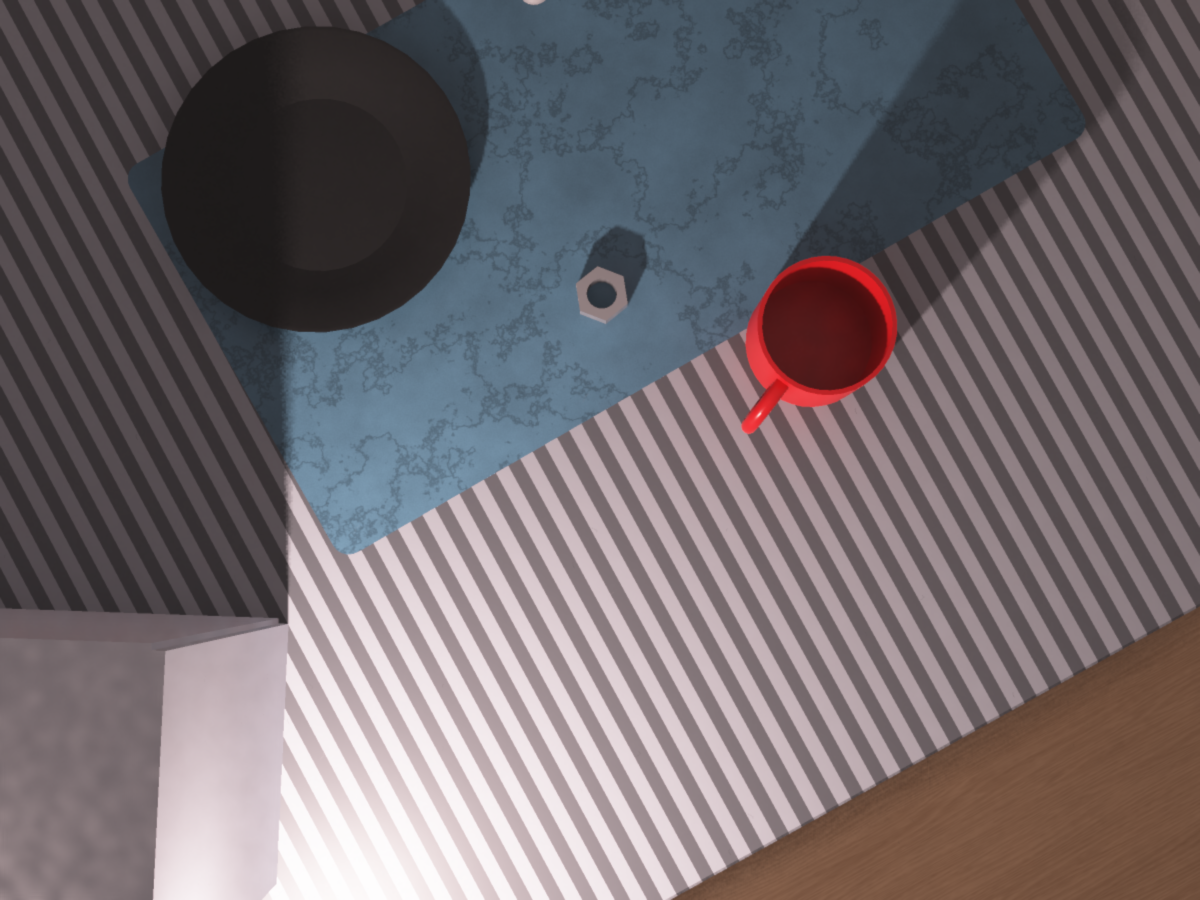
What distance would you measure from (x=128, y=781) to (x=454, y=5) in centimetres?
61.0

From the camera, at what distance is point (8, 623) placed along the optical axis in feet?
3.366

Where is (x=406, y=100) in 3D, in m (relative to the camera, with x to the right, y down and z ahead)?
(-0.130, -0.235, 1.239)

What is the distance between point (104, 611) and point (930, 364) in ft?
1.900

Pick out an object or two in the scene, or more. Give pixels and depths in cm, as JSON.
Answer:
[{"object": "plate", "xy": [315, 179], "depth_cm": 124.5}, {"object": "mug", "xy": [818, 334], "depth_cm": 124.0}]

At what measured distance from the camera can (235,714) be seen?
3.476ft

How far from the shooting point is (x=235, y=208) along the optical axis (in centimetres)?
124.4

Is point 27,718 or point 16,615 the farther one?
point 16,615

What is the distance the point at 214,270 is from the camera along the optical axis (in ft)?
4.024

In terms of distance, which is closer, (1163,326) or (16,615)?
(16,615)

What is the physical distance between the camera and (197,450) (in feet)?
4.065

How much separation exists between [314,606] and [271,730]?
0.093 metres

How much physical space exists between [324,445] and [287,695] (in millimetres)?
169

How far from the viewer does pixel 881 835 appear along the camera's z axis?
2158 millimetres

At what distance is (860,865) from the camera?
215.5 cm

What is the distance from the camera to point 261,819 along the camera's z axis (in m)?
1.156

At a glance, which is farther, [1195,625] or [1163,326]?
[1195,625]

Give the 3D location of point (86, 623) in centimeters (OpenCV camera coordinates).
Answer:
(-29.5, 10.0, 105.9)
